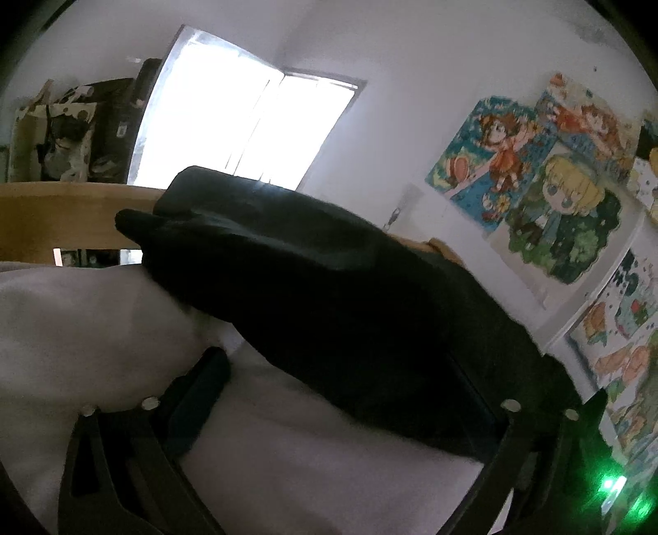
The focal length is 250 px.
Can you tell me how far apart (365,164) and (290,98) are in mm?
762

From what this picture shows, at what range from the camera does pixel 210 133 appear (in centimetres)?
119.1

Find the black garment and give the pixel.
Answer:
[329,296]

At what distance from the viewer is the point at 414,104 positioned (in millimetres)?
646

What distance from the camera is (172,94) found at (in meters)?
0.863

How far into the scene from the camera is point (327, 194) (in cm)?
93.8

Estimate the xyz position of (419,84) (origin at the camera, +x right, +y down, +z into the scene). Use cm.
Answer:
(29.6, -64.8, 62.1)

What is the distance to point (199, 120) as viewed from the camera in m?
1.087

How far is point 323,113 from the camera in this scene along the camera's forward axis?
0.944 meters

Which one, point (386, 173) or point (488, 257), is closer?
point (488, 257)

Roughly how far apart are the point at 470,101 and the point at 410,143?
0.807ft

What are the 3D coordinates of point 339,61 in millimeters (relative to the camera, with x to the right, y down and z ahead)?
(40, -1035, 877)

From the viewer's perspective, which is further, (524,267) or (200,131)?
(200,131)

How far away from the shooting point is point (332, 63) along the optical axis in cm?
90.7

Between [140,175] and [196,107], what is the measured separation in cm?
49.9

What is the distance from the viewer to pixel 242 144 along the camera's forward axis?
4.319 ft

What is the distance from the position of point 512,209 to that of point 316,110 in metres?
0.933

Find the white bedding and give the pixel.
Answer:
(82, 329)
